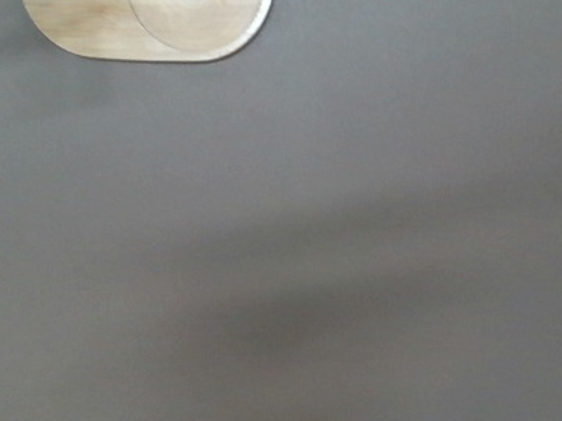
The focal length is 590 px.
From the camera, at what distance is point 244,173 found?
0.548 meters

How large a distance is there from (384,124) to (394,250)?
0.389 ft

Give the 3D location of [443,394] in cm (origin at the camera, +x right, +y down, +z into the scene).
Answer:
(16.4, 18.6, 58.0)

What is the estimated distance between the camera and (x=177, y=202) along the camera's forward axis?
0.556 meters

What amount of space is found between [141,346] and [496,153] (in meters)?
0.388

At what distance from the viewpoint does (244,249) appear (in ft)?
1.842

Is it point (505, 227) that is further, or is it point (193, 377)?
point (193, 377)

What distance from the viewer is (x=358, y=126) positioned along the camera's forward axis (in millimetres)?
535

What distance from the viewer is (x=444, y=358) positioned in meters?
0.573

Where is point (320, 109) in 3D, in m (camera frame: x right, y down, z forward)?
(0.036, -0.091, 0.534)

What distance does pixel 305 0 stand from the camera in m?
0.517

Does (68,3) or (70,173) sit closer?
(68,3)

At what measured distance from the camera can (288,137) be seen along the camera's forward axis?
53.9 centimetres

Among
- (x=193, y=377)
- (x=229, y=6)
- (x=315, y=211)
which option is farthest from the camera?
(x=193, y=377)

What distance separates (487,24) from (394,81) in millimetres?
93

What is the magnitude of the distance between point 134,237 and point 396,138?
26.3cm

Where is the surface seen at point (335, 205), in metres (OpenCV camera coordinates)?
(0.051, -0.005, 0.549)

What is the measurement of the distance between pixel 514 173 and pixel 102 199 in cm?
38.5

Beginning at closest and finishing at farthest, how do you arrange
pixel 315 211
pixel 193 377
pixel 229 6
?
1. pixel 229 6
2. pixel 315 211
3. pixel 193 377

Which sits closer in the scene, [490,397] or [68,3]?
[68,3]

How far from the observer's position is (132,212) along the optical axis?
22.03 inches

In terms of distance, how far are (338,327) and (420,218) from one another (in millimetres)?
133

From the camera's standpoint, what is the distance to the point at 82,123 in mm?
546
